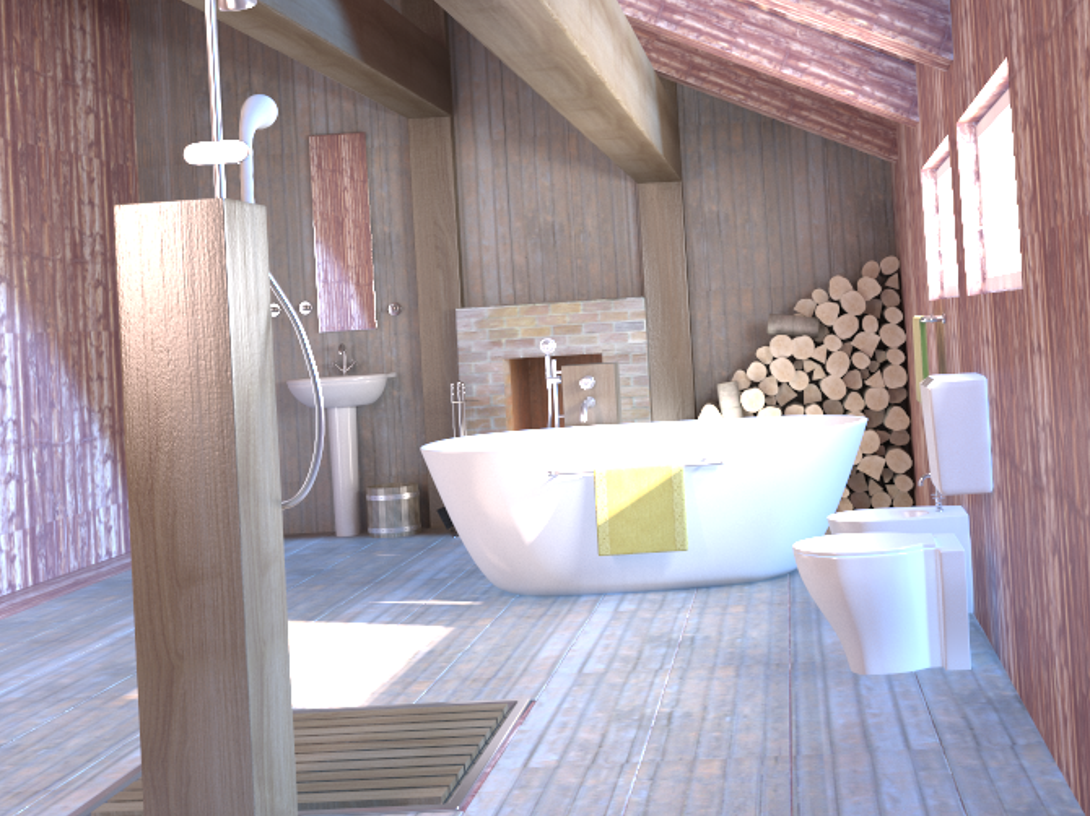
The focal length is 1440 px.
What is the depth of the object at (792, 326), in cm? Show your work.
Opposite edges: (767, 324), (824, 328)
True size: about 32.5 cm
Apparent size = sqrt((824 - 767)^2 + (328 - 324)^2) = 57 px
Distance = focal length * true size / apparent size = 1440 * 32.5 / 57 = 821.1 cm
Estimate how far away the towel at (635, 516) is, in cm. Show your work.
Opposite edges: (596, 509), (685, 509)
True size: about 36.7 cm
Apparent size = 685 - 596 = 89 px
Distance = focal length * true size / apparent size = 1440 * 36.7 / 89 = 593.8 cm
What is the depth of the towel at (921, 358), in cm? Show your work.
Opposite edges: (914, 316), (919, 401)
True size: about 35.3 cm
Apparent size = sqrt((919 - 914)^2 + (401 - 316)^2) = 85 px
Distance = focal length * true size / apparent size = 1440 * 35.3 / 85 = 598.0 cm
